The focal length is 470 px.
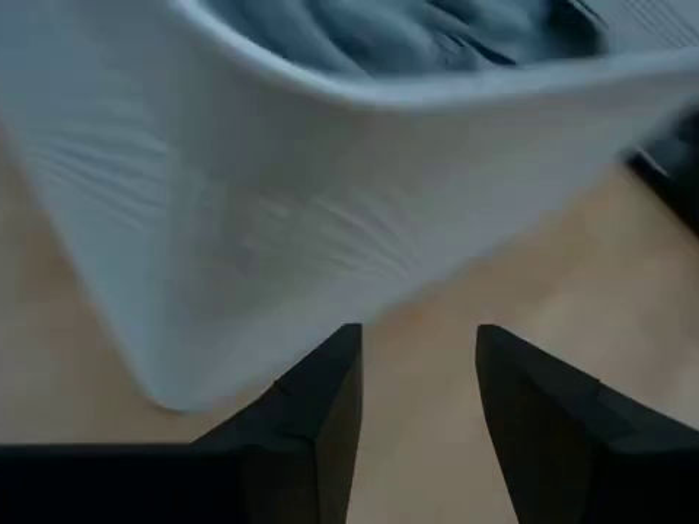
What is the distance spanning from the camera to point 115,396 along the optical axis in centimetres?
23.0

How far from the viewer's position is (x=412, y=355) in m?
0.305

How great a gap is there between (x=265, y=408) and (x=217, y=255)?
0.076 m

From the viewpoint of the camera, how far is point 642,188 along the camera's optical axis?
1.867 feet

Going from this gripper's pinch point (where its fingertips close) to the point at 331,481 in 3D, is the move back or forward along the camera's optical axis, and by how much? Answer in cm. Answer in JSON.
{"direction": "back", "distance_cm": 3.5}

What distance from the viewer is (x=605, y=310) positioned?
409 mm

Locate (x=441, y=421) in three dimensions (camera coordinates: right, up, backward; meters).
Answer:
(0.057, -0.099, -0.288)

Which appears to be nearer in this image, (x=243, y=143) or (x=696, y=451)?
(x=696, y=451)

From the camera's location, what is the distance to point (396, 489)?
0.256 meters

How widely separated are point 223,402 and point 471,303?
19.2 cm

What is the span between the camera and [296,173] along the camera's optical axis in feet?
0.360

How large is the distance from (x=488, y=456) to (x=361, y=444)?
0.283 feet

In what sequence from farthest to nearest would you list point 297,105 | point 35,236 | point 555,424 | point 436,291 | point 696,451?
point 436,291 → point 35,236 → point 297,105 → point 555,424 → point 696,451

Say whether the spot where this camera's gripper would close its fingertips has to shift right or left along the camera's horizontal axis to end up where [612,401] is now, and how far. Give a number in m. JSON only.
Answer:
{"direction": "right", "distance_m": 0.022}

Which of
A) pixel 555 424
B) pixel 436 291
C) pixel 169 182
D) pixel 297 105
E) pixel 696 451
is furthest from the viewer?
pixel 436 291

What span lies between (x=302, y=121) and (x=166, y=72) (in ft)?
0.102

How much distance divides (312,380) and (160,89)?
73 mm

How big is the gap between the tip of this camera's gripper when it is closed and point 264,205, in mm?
52

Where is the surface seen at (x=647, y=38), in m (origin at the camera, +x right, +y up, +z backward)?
(0.201, 0.151, -0.304)

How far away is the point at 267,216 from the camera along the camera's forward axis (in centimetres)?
12.3

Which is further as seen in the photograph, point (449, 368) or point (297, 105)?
point (449, 368)

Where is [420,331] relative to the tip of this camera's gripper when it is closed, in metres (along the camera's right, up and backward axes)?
(0.031, -0.027, -0.209)

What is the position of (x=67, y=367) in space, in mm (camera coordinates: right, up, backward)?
(-133, -50, -230)

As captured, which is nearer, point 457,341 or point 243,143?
point 243,143

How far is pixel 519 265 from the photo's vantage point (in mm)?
395

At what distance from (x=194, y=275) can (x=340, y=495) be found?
0.290ft

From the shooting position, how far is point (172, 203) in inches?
5.00
